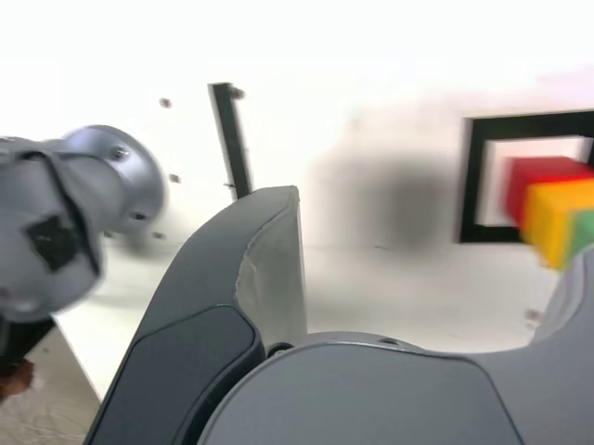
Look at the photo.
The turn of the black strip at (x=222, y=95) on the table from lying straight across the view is 83°.
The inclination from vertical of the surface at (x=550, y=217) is 3°.
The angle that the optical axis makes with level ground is 59°.
